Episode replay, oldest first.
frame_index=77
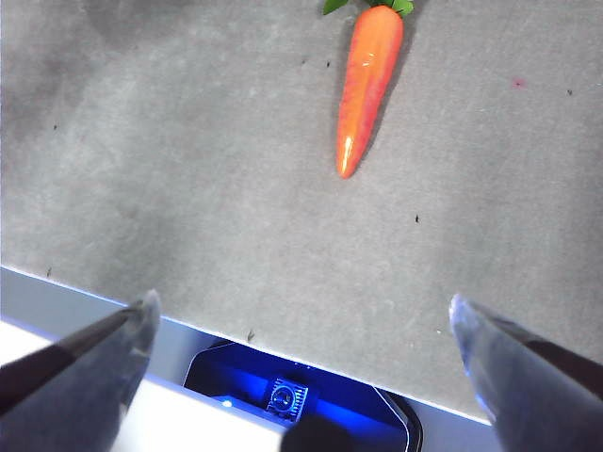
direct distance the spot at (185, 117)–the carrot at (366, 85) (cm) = 17.9
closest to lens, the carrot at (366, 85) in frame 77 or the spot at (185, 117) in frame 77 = carrot at (366, 85) in frame 77
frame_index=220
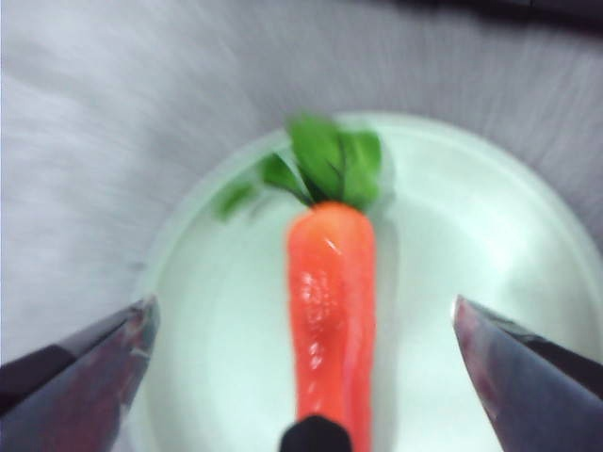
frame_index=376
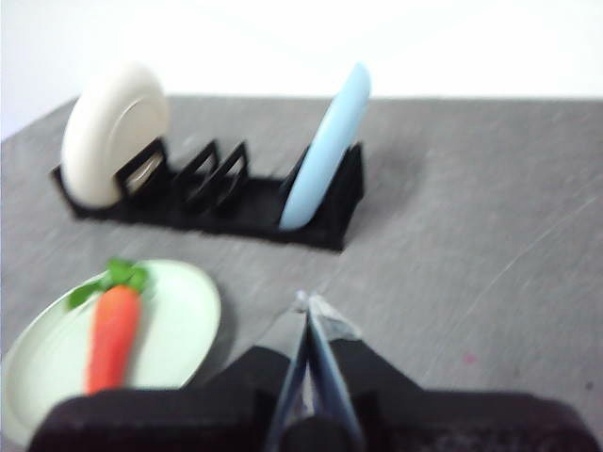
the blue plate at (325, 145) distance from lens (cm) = 38.4
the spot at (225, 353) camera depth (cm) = 40.2
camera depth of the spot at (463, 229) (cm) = 48.9
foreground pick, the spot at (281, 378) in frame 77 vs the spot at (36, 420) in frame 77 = spot at (36, 420) in frame 77
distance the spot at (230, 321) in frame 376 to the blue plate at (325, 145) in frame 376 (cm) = 20.1
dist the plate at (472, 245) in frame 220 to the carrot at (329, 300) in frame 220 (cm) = 7.1
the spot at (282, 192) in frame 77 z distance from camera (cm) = 36.5
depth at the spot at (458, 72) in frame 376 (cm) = 72.6
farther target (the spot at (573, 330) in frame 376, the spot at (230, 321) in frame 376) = spot at (230, 321) in frame 376
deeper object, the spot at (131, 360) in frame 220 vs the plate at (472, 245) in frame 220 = plate at (472, 245) in frame 220
